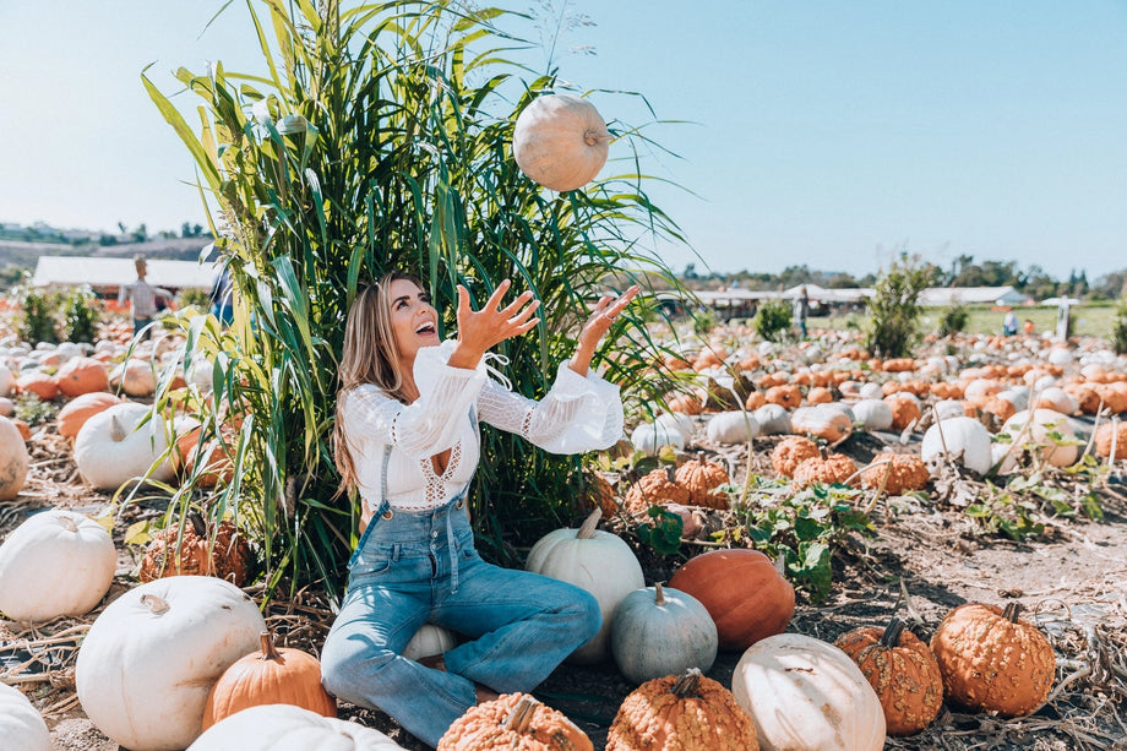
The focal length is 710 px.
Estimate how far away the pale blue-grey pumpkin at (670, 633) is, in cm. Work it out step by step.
Edges: (609, 633), (717, 633)
Actual span ≈ 31.0 cm
Span in the image = 717 − 609 = 108 px
Depth = focal length × actual span / span in the image = 710 × 31.0 / 108 = 203.8 cm
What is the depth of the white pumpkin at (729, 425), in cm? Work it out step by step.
Edges: (706, 429), (759, 424)
Actual span ≈ 38.5 cm
Span in the image = √((759 − 706)² + (429 − 424)²) = 53 px
Depth = focal length × actual span / span in the image = 710 × 38.5 / 53 = 515.8 cm
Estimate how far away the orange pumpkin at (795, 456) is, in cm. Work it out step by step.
Edges: (774, 471), (814, 441)
Actual span ≈ 29.0 cm
Span in the image = √((814 − 774)² + (471 − 441)²) = 50 px
Depth = focal length × actual span / span in the image = 710 × 29.0 / 50 = 411.8 cm
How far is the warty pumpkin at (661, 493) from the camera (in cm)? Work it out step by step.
Edges: (624, 503), (688, 490)
Actual span ≈ 29.5 cm
Span in the image = √((688 − 624)² + (503 − 490)²) = 65 px
Depth = focal length × actual span / span in the image = 710 × 29.5 / 65 = 322.2 cm
